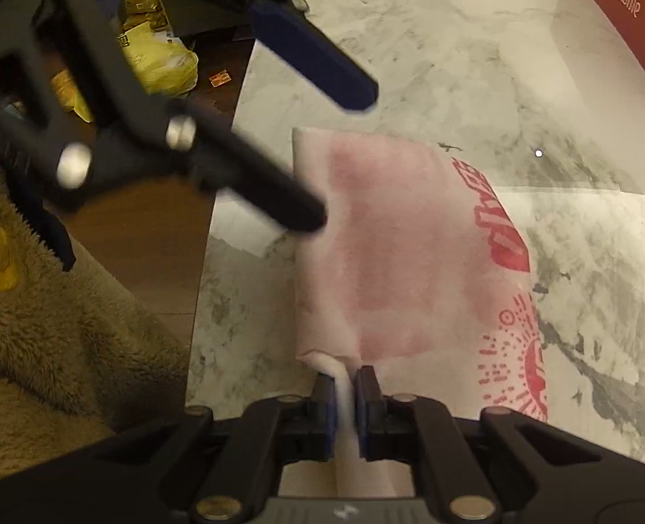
The marble table at (457, 66) closer than point (344, 282)?
Nope
How far from the camera would you say the yellow bag at (159, 62) is?
1253 mm
Say whether point (238, 346) sits closer to the lens than point (465, 197) does.
Nope
Estimate how far point (533, 430) lies from the yellow bag at (159, 62) in the physical scene.
1498 mm
So which is further, point (557, 345) or point (608, 51)?
Point (608, 51)
Estimate how far from the lens the shopping bag at (400, 261) is.
159 mm
